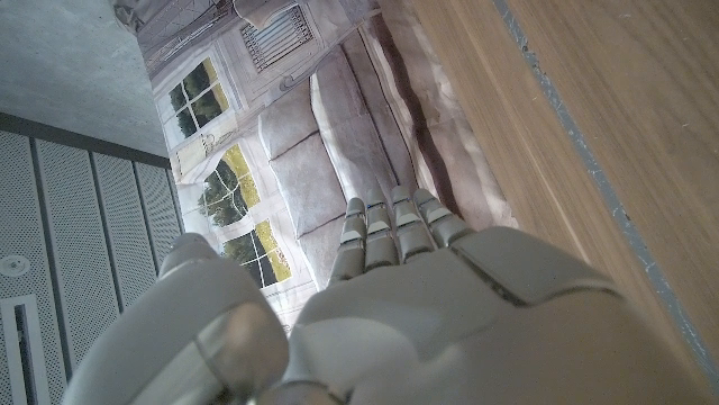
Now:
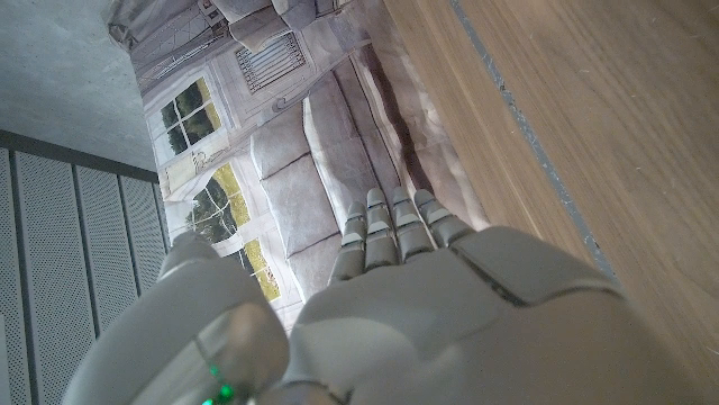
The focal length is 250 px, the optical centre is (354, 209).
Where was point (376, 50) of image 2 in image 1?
[386, 20]
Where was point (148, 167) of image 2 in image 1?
[161, 153]
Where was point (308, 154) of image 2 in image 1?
[316, 133]
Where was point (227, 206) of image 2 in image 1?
[237, 188]
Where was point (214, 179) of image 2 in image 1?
[223, 161]
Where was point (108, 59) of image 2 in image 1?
[116, 43]
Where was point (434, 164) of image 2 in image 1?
[447, 140]
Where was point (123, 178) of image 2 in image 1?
[137, 164]
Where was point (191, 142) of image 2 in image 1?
[200, 124]
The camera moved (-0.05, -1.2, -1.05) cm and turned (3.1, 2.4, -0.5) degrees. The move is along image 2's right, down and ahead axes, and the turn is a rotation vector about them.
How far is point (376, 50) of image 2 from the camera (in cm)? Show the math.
Same point in image 1: (386, 20)
Lens distortion: small, but non-square pixels can throw off triangulation
Depth by eye: about 63.2 cm
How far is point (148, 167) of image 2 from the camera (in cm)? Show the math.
Same point in image 1: (161, 153)
Lens distortion: small
With the camera's turn undone = (161, 153) rotated by (-3.1, -2.4, 0.5) degrees = (146, 164)
Parallax in y = 164 - 167 = -3 px, too small to triangulate
Depth by eye: about 155.3 cm
